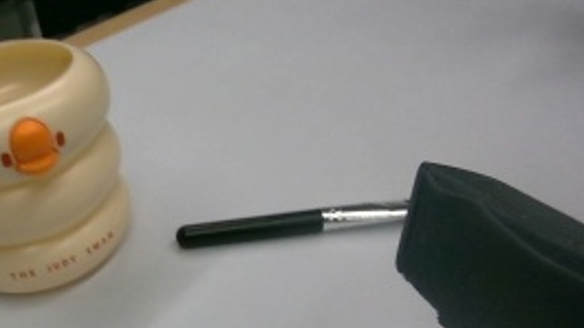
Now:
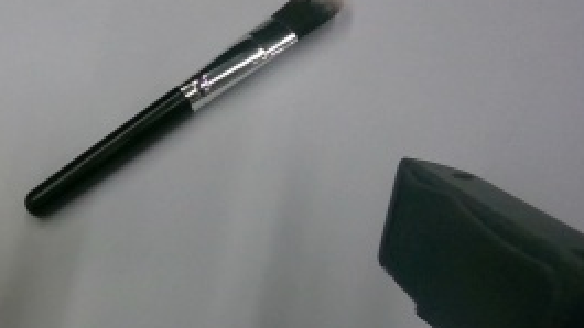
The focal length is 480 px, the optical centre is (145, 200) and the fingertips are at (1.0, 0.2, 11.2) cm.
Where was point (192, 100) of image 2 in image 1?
[326, 221]
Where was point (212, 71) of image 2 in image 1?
[347, 210]
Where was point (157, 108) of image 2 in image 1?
[299, 217]
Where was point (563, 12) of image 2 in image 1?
out of view
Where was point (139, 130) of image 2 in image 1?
[281, 224]
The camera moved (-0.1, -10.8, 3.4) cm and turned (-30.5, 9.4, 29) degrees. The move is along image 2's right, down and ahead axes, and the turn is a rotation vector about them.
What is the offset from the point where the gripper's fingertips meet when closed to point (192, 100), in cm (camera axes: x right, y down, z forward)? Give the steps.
Same point in image 1: (326, 221)
Lens distortion: small
Corrected for the turn = (326, 221) rotated by (30.5, -9.4, -29) degrees = (181, -127)
Parallax in y = -127 - 100 = -227 px
Pixels from centre = -127 - 200 = -327 px
Depth = (focal length * move down - pixels from centre * move ahead) / parallax = (480 * (-10.8) - (-327) * 3.4) / (-227) = (-5184 - (-1111.8)) / (-227) = -4072.2 / (-227) = 17.9 cm
Right of the camera = (x - centre x) * depth / focal length = (192 - 145) * 17.9 / 480 = 1.8 cm
Down from the camera = (y - centre y) * depth / focal length = (100 - 200) * 17.9 / 480 = -3.7 cm
Offset = (right, down, depth) - fingertips = (1.8, -3.7, 17.9) - (1.0, 0.2, 11.2) = (0.8, -3.9, 6.7) cm
Between the fingers? no
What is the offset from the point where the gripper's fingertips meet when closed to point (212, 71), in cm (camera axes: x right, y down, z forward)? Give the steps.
Same point in image 1: (347, 210)
Lens distortion: small
Corrected for the turn = (347, 210) rotated by (30.5, -9.4, -29) degrees = (197, -152)
Parallax in y = -152 - 71 = -223 px
Pixels from centre = -152 - 200 = -352 px
Depth = (focal length * move down - pixels from centre * move ahead) / parallax = (480 * (-10.8) - (-352) * 3.4) / (-223) = (-5184 - (-1196.8)) / (-223) = -3987.2 / (-223) = 17.9 cm
Right of the camera = (x - centre x) * depth / focal length = (212 - 145) * 17.9 / 480 = 2.5 cm
Down from the camera = (y - centre y) * depth / focal length = (71 - 200) * 17.9 / 480 = -4.8 cm
Offset = (right, down, depth) - fingertips = (2.5, -4.8, 17.9) - (1.0, 0.2, 11.2) = (1.5, -5.0, 6.7) cm
Between the fingers? no
